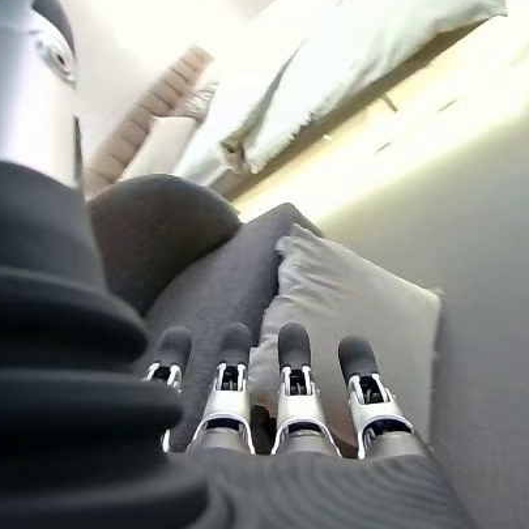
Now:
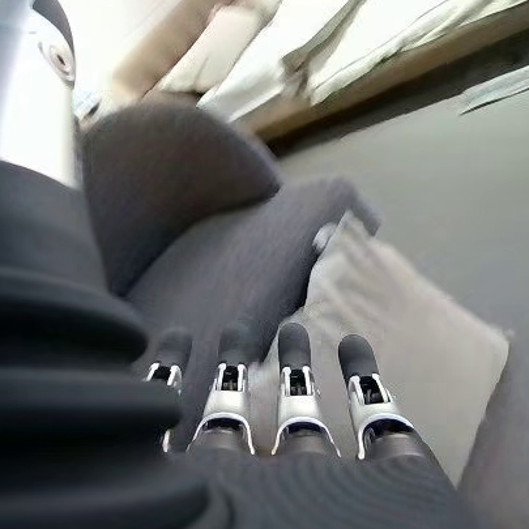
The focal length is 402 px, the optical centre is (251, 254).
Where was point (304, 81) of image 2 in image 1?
[243, 158]
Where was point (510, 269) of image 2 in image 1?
[427, 251]
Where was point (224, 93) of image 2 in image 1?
hidden
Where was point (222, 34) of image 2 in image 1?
[164, 137]
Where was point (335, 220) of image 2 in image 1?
[288, 232]
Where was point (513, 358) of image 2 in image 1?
[445, 308]
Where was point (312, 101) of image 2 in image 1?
[253, 171]
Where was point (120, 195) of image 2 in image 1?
[109, 262]
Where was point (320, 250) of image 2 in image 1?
[282, 253]
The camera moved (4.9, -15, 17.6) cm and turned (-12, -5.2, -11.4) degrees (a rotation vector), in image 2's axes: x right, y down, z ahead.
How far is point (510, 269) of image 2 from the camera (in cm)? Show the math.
In image 1: (427, 251)
Lens distortion: too large to triangulate
Depth by eye ≈ 81.0 cm
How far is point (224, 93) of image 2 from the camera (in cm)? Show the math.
In image 1: hidden, so can't triangulate
Depth by eye ≈ 209.8 cm
